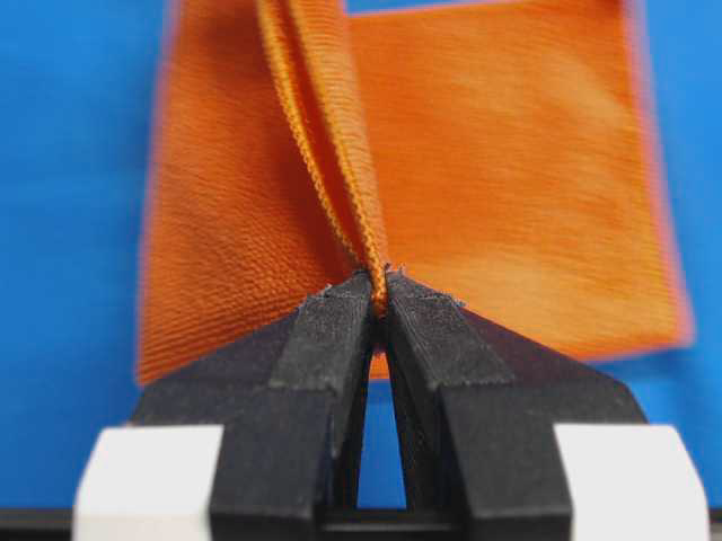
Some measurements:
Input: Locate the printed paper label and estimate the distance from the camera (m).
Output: not in this picture
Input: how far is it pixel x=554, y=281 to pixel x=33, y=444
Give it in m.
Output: 0.180
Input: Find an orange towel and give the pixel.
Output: x=496, y=169
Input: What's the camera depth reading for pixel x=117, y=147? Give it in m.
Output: 0.276
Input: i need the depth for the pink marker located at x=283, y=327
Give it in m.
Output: not in this picture
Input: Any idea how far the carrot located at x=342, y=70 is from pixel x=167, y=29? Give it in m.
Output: not in the image
